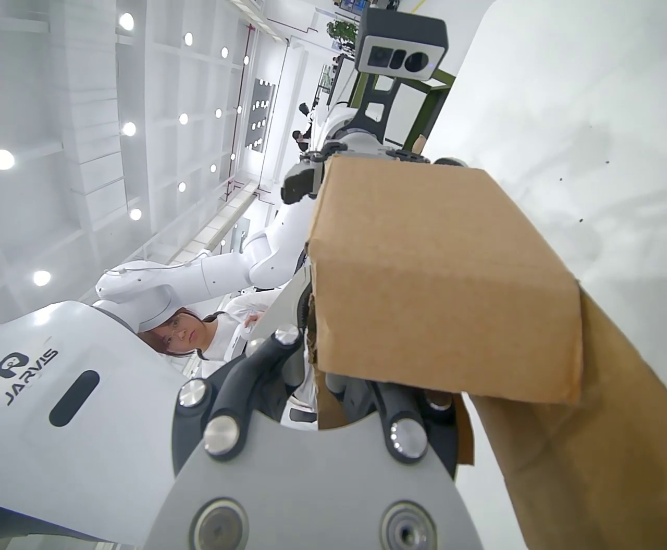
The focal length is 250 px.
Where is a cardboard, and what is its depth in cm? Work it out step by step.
Position in the image: (436, 285)
Opposite edges: (312, 264), (578, 294)
Size in pixels = √((578 - 312)² + (294 - 264)²) = 268 px
Physical size ≈ 6.7 cm
Distance = focal length · physical size / size in pixels = 250 · 6.7 / 268 = 6.2 cm
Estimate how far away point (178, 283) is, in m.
0.498
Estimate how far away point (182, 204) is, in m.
5.383
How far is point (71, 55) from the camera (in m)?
2.738
